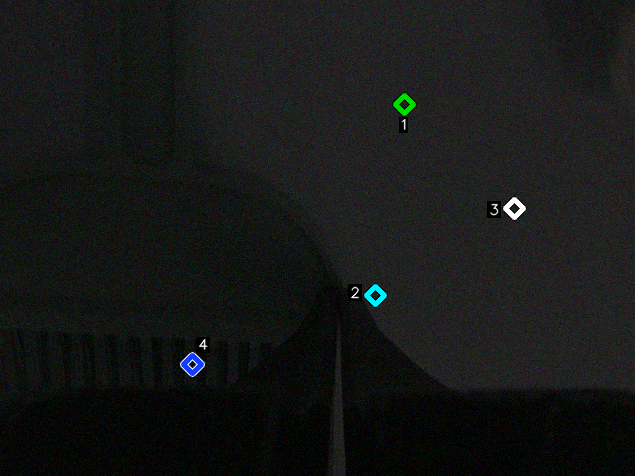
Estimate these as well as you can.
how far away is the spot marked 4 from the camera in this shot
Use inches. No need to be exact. Approximately 6 in.
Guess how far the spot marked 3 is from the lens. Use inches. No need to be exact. Approximately 6 in.
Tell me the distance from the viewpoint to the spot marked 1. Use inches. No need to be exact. Approximately 5 in.
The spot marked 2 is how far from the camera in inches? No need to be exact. Approximately 6 in.
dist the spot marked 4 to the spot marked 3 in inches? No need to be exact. Approximately 4 in.
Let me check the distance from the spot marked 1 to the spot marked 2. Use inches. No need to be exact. Approximately 2 in.
